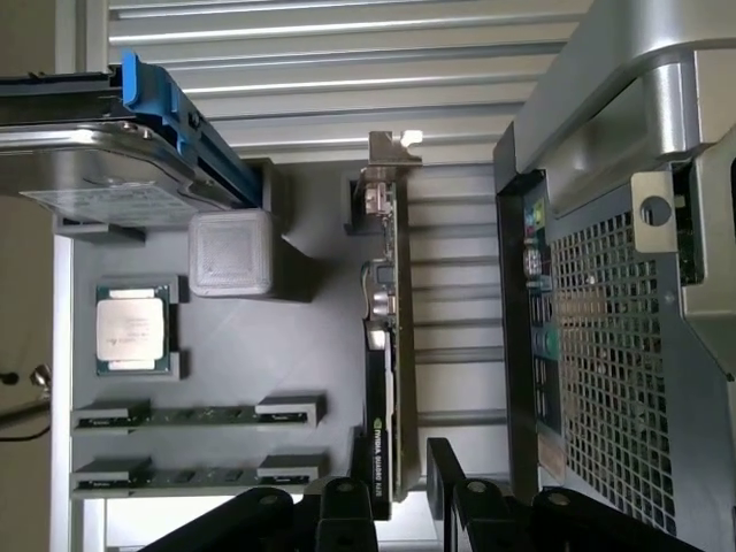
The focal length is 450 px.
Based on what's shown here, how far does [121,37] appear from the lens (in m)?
0.311

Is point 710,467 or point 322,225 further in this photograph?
point 322,225

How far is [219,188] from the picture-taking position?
0.693 feet

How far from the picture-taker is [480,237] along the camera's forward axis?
289 mm

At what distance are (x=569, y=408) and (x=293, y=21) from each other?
0.294m

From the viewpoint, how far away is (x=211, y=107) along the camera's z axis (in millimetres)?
305

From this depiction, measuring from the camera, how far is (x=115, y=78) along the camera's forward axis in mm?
141

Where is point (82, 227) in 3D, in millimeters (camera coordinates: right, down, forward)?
(-162, -31, 254)

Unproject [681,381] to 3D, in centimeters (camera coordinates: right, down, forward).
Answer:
(9.2, 2.9, 13.0)

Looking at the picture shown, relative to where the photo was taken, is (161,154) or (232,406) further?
(232,406)

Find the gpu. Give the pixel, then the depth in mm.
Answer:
[386, 332], 204 mm

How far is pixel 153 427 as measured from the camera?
0.258 meters

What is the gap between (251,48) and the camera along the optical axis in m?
0.306

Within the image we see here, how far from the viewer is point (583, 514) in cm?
8.8

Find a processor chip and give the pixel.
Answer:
(131, 328)

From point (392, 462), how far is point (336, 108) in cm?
22.2

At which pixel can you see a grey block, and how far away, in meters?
(235, 253), 0.147 meters

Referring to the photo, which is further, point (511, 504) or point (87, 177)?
point (87, 177)

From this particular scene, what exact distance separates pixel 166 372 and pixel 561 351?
226 mm

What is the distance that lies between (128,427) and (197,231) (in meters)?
0.168

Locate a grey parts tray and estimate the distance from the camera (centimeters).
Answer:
(300, 345), 28.4 centimeters

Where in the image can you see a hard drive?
[104, 162]
